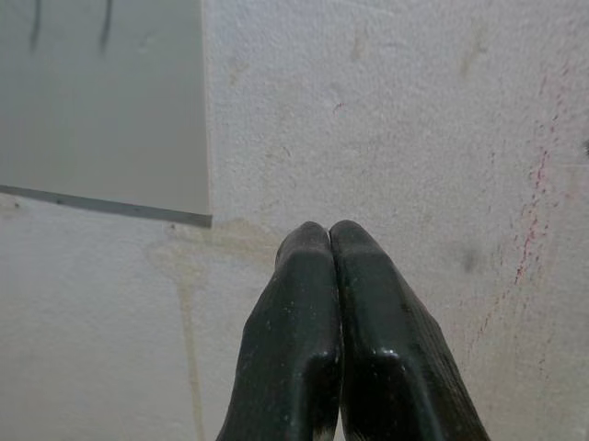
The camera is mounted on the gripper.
> Depth reading at point (372, 367)?
Options: 2.3 inches | 4.9 inches
2.3 inches
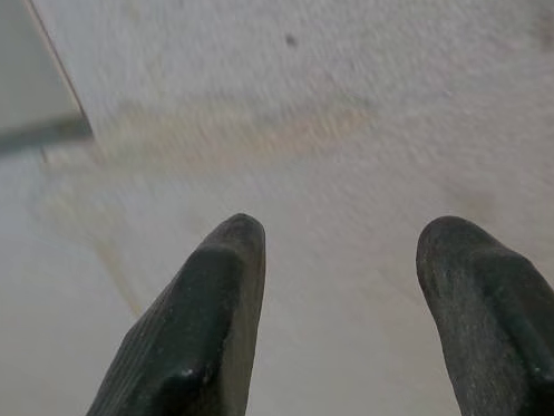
> Depth reading at point (512, 288)?
Options: 2.5 inches | 6.3 inches | 1.6 inches | 4.0 inches
2.5 inches
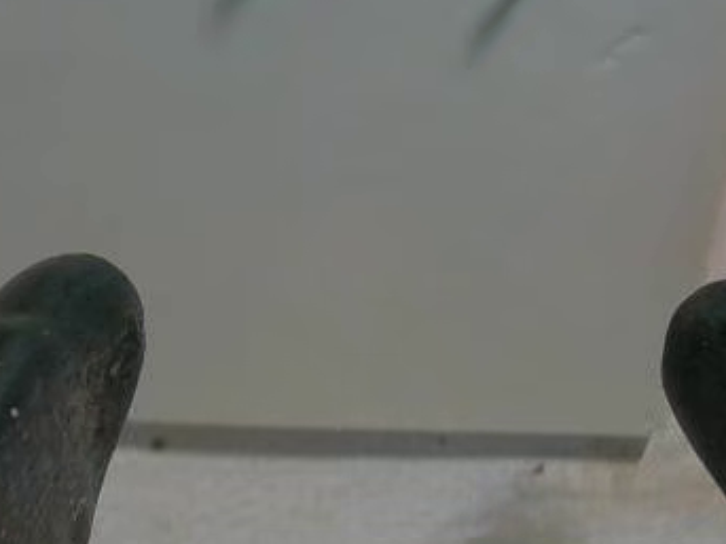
> Depth reading at point (233, 462)?
Options: 14.7 inches | 9.4 inches
9.4 inches
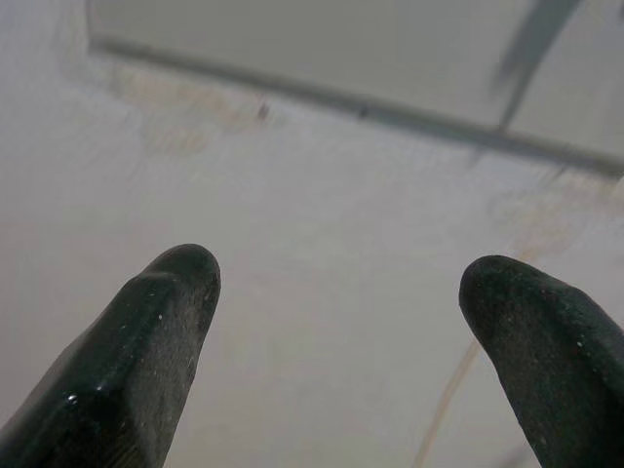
> Depth reading at point (295, 310)?
Options: 16.6 inches | 10.8 inches
10.8 inches
